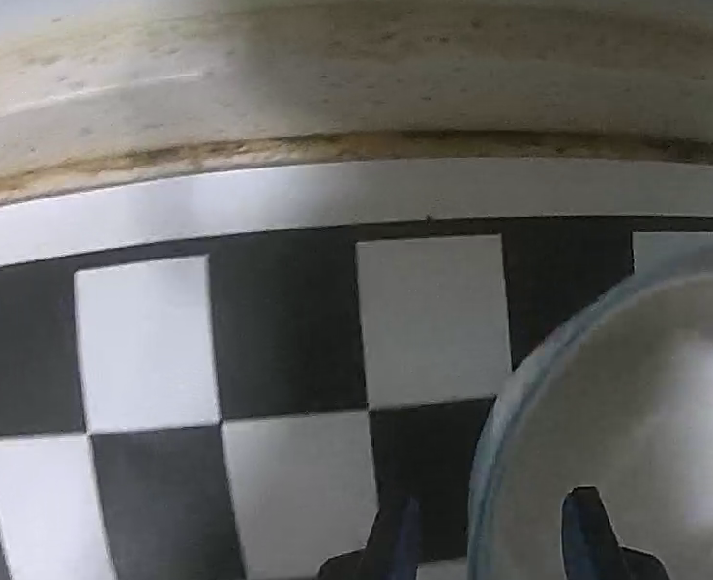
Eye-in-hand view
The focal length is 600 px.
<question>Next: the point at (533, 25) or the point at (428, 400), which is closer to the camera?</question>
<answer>the point at (533, 25)</answer>
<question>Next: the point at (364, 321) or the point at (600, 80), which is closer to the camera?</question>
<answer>the point at (600, 80)</answer>
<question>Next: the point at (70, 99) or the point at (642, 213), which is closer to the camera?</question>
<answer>the point at (70, 99)</answer>
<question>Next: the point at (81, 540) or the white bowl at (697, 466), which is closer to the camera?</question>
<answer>the white bowl at (697, 466)</answer>
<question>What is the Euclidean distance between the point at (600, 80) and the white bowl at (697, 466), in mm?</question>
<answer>roughly 101 mm</answer>
